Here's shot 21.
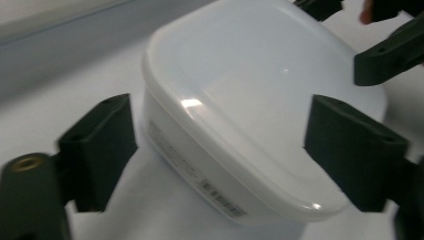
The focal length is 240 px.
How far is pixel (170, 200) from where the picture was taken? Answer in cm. 13.7 centimetres
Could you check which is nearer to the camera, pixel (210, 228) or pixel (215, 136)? pixel (215, 136)
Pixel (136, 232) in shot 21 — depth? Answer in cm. 12.3 centimetres
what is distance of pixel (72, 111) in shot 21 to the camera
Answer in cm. 14.2 centimetres
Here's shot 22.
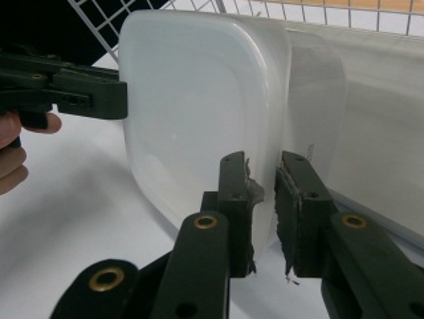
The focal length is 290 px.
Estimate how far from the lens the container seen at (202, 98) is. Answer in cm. 13.4 centimetres
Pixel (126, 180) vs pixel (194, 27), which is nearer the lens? pixel (194, 27)
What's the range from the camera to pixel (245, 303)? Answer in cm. 17.4 centimetres
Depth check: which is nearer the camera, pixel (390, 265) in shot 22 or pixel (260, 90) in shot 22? pixel (390, 265) in shot 22
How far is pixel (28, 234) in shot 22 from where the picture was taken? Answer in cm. 29.1 centimetres
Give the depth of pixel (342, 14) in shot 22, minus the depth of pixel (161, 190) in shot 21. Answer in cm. 13.5 centimetres
